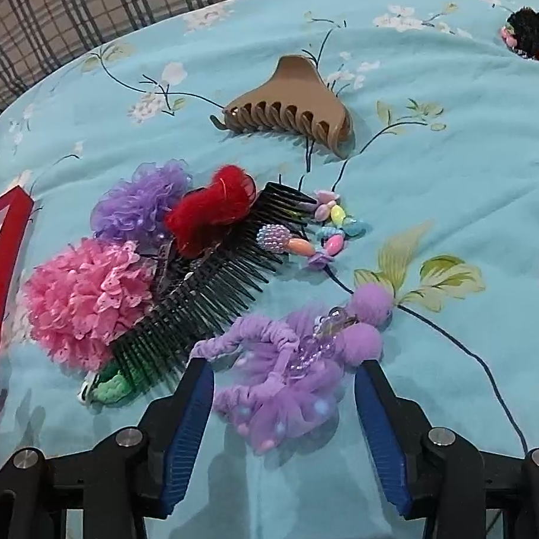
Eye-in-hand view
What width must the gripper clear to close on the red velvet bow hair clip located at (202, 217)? About 28mm.
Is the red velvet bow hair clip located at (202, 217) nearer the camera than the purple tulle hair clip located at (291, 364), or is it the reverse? The purple tulle hair clip.
